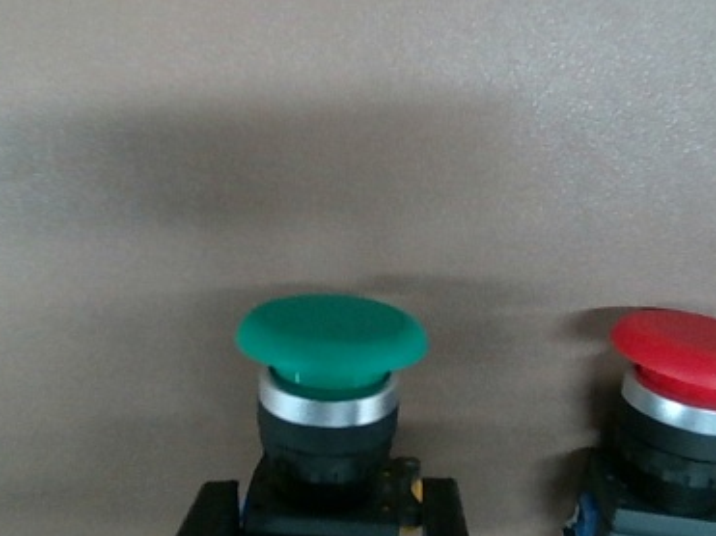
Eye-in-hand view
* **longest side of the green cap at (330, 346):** 3.8 cm.
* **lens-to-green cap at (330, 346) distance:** 15.0 cm.
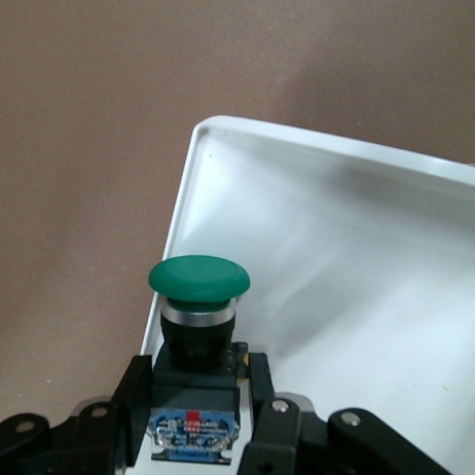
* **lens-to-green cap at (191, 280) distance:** 14.7 cm.
